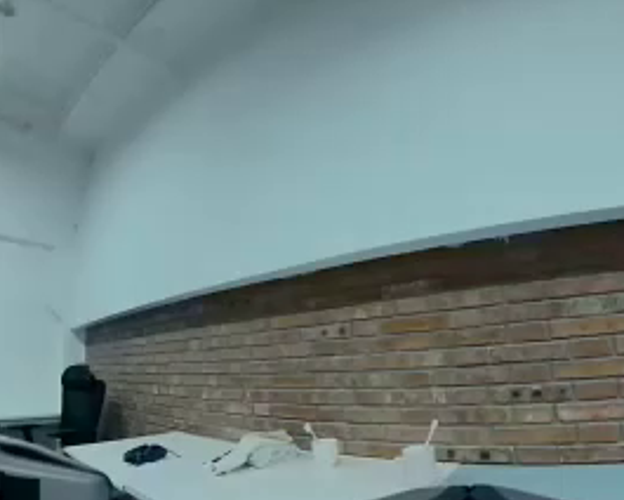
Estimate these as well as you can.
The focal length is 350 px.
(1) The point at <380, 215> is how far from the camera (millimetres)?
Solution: 1061
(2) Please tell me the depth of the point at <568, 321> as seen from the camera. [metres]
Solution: 0.720
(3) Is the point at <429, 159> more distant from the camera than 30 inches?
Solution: yep
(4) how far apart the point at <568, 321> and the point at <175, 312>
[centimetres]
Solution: 193.7
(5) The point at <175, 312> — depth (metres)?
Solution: 2.061
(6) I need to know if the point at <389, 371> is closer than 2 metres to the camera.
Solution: yep
